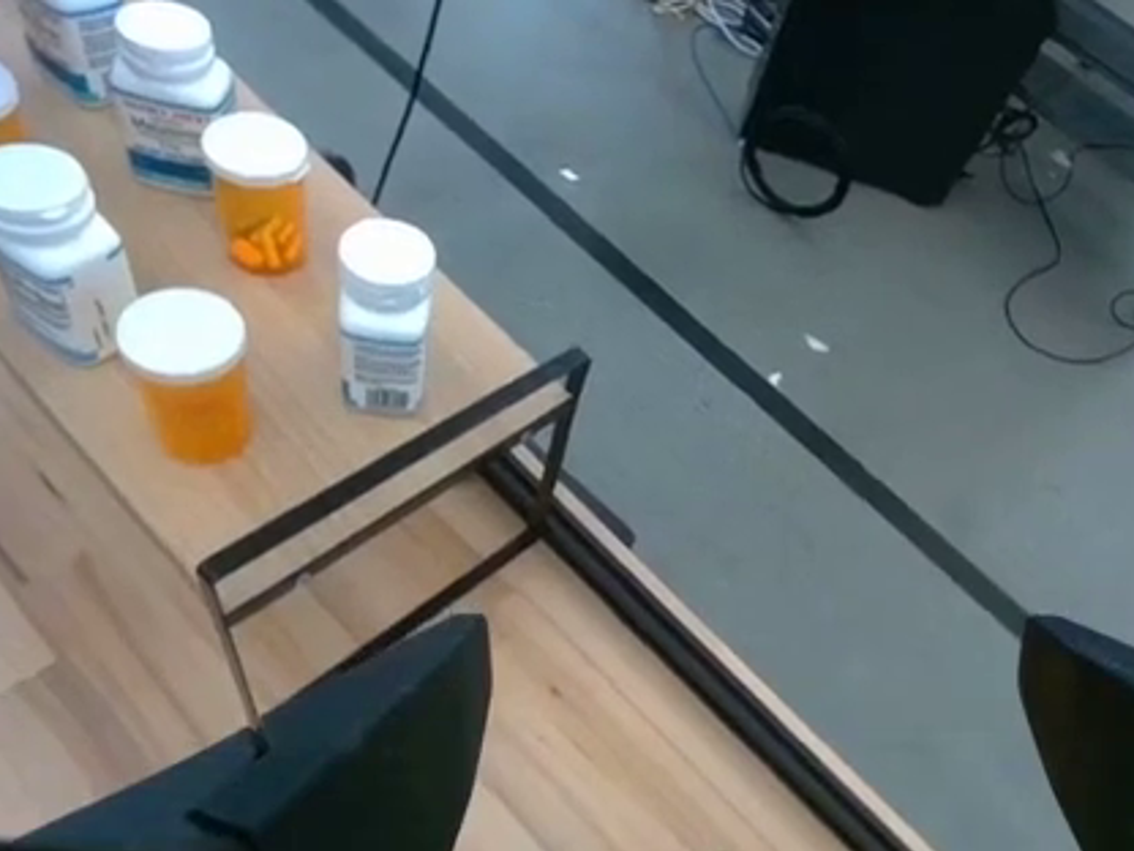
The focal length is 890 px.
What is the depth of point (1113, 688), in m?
0.09
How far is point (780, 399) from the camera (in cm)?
192.6
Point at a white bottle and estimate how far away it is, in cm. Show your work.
Location: (50, 241)
Edge pixels: (5, 144), (106, 359)
Apparent size = sqrt((106 - 5)^2 + (359 - 144)^2) = 238 px
Physical size: about 9.4 cm
Depth = focal length * physical size / apparent size = 890 * 9.4 / 238 = 35.2 cm
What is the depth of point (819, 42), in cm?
212.6
